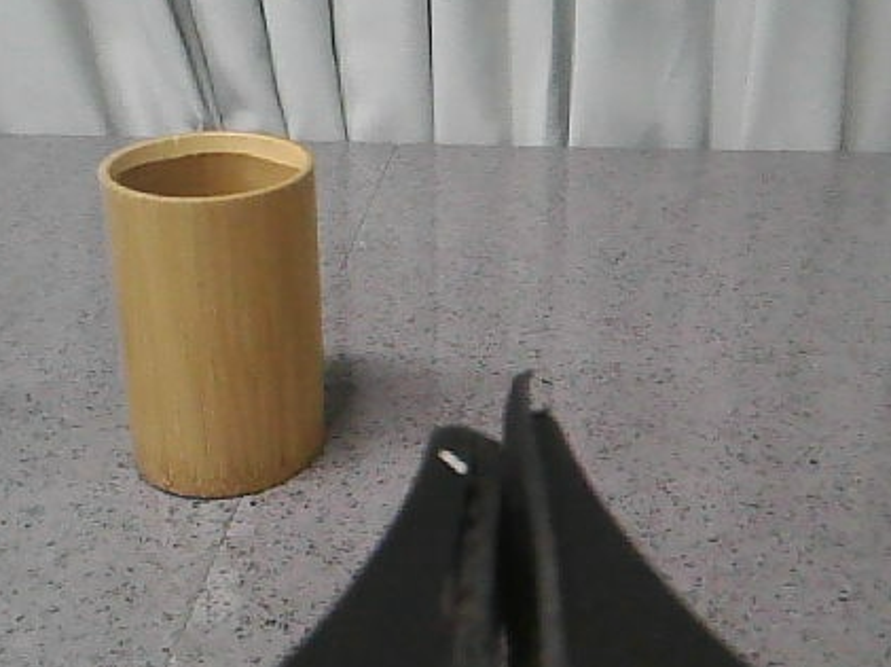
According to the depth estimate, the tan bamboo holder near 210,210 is 379 millimetres from the camera.
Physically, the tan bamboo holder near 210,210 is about 150 millimetres in length.
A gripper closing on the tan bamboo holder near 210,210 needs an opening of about 77 millimetres.
